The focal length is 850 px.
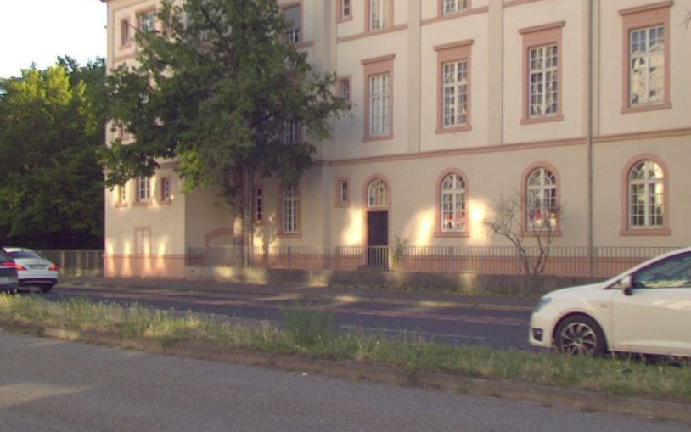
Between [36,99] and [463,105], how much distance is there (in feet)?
79.5

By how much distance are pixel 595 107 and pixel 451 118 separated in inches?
224

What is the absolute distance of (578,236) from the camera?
1098 inches

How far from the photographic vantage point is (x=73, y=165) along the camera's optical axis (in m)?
41.5

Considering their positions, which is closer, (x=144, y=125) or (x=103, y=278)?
(x=144, y=125)

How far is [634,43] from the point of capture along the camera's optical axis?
27.2m

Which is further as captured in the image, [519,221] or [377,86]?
[377,86]

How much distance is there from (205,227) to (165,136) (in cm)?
492

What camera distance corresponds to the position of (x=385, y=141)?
33.2m

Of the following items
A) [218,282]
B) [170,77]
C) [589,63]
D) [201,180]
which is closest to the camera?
[589,63]

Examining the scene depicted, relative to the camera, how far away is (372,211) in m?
33.5

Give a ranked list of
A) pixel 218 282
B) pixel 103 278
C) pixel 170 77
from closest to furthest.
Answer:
pixel 218 282
pixel 170 77
pixel 103 278

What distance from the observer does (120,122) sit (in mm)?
33055

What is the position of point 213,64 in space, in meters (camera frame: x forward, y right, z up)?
(33.94, -5.31, 5.90)

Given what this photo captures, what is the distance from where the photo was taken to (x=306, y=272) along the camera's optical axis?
3513cm

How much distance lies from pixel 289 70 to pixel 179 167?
5995mm

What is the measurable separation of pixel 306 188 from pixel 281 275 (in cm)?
557

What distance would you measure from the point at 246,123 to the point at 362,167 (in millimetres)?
5396

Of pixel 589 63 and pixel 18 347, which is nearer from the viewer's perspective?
pixel 18 347

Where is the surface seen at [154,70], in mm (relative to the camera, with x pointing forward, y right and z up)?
(30995, -7046, 5185)

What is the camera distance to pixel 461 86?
31302 millimetres

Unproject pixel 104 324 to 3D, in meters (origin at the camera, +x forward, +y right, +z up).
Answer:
(13.04, -3.76, -1.64)

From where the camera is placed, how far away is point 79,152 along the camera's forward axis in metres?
44.4
